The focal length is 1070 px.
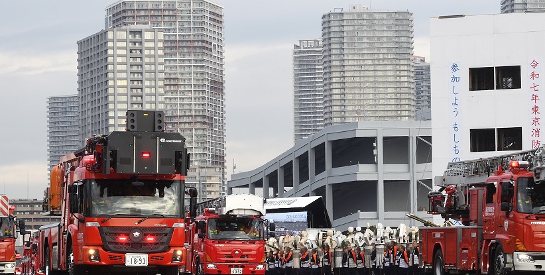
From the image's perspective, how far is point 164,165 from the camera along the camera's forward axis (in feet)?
76.7

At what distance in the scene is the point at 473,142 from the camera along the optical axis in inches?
2239

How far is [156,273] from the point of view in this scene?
2534cm

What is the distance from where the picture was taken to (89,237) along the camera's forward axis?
77.2ft

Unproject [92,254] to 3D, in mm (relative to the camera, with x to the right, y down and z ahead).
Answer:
(-3992, 2603, 23549)

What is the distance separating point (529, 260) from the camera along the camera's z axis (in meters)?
22.7

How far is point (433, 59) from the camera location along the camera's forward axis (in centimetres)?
5674

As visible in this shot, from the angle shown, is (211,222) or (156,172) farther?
(211,222)

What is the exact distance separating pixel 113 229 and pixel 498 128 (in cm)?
3603

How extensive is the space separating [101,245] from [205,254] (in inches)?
359

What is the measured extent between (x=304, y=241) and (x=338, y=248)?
528 cm

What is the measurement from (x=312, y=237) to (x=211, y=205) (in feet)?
33.3

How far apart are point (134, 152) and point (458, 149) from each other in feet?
117

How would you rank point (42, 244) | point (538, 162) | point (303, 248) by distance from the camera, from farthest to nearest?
point (303, 248) > point (42, 244) > point (538, 162)

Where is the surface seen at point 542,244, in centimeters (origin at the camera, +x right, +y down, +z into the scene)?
(567, 225, 2272)

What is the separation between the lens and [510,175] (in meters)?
23.4

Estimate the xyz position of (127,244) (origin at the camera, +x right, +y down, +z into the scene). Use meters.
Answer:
(-3.24, 2.40, 23.75)

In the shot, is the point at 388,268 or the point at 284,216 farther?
the point at 284,216

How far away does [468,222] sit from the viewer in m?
25.9

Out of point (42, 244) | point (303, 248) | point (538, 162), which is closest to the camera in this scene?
point (538, 162)

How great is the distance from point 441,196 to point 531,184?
4.81 metres

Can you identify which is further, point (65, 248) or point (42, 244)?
point (42, 244)

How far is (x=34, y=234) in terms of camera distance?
133ft
